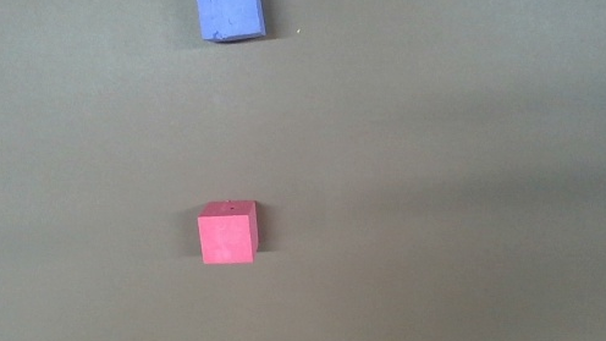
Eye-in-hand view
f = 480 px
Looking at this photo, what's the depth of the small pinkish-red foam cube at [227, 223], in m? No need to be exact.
0.55 meters
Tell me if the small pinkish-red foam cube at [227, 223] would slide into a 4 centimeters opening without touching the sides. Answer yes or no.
no
